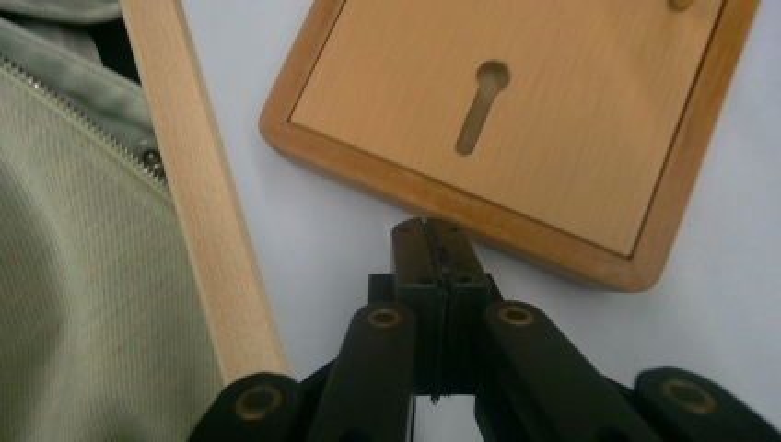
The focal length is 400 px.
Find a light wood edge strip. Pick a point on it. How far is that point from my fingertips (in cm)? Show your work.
Where the fingertips would meet: pixel (421, 251), depth ≈ 11.2 cm
Light wood edge strip: pixel (198, 194), depth ≈ 15.2 cm
Ahead = object depth - fingertip depth = 15.2 - 11.2 = 4.0 cm
Right of the fingertips ≈ -8.2 cm
Down from the fingertips ≈ -1.9 cm
Total distance = sqrt(ahead^2 + right^2 + down^2) = sqrt(4.0^2 + (-8.2)^2 + (-1.9)^2) = 9.3 cm
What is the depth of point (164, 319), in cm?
16.2
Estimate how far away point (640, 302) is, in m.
0.128
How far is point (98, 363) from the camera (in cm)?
15.6
